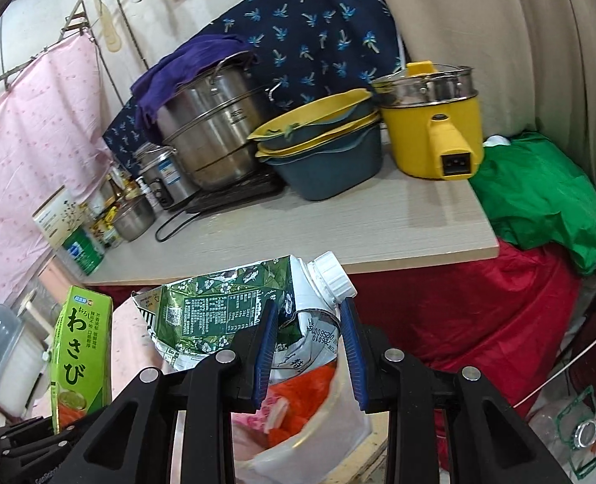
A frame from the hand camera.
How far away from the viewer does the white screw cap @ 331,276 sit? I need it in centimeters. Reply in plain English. 12.0 cm from the camera.
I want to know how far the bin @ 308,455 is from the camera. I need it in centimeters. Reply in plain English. Roughly 17.0 cm.
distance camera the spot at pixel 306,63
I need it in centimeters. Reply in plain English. I'd estimate 66.9 cm.
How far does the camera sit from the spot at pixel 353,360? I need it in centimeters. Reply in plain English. 8.0 cm from the camera.
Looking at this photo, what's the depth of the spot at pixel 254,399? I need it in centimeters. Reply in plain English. 6.3 cm, roughly.
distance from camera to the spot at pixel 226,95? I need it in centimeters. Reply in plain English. I'd estimate 45.7 cm.
